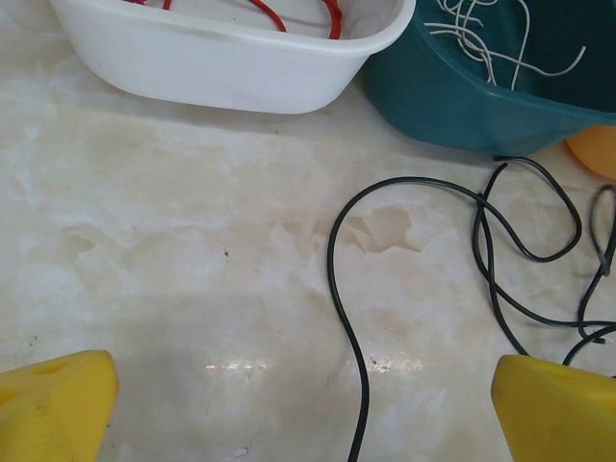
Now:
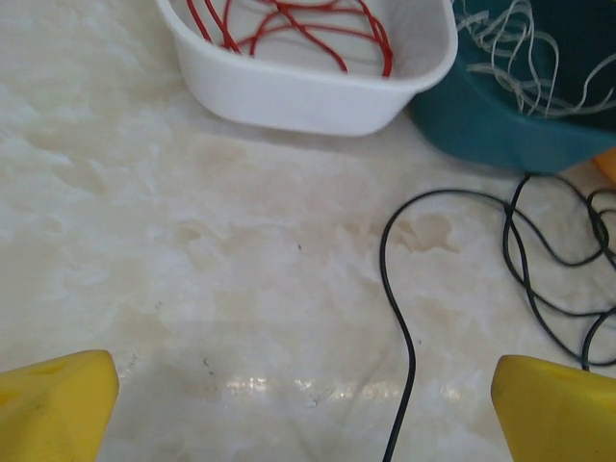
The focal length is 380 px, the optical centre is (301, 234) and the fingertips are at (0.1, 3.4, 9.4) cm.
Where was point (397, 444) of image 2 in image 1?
out of view
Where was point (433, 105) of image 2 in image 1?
[390, 74]
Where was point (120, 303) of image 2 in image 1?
out of view
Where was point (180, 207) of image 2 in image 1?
[67, 208]
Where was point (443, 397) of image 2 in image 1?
[401, 427]
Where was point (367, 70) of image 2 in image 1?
[310, 32]
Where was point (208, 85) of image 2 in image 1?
[99, 47]
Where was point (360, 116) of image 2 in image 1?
[302, 88]
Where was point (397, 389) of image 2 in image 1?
[347, 424]
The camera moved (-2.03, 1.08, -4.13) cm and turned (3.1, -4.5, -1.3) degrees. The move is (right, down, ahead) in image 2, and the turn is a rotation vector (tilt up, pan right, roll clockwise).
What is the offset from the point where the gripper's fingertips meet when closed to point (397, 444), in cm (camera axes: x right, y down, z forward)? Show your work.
In image 1: out of view, so can't triangulate
Depth by eye ≈ 19.5 cm
Right of the camera = (x − centre x) × depth ÷ focal length = (397 − 301) × 19.5 ÷ 380 = 4.9 cm
Down from the camera = (y − centre y) × depth ÷ focal length = (444 − 234) × 19.5 ÷ 380 = 10.8 cm
Offset = (right, down, depth) − fingertips = (4.9, 10.8, 19.5) − (0.1, 3.4, 9.4) = (4.8, 7.4, 10.1) cm
Between the fingers? no
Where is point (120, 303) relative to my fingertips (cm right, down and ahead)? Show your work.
In image 1: out of view, so can't triangulate
Depth by eye ≈ 18.6 cm
Right of the camera = (x − centre x) × depth ÷ focal length = (120 − 301) × 18.6 ÷ 380 = -8.9 cm
Down from the camera = (y − centre y) × depth ÷ focal length = (303 − 234) × 18.6 ÷ 380 = 3.4 cm
Offset = (right, down, depth) − fingertips = (-8.9, 3.4, 18.6) − (0.1, 3.4, 9.4) = (-9.0, 0.0, 9.2) cm
Between the fingers? no
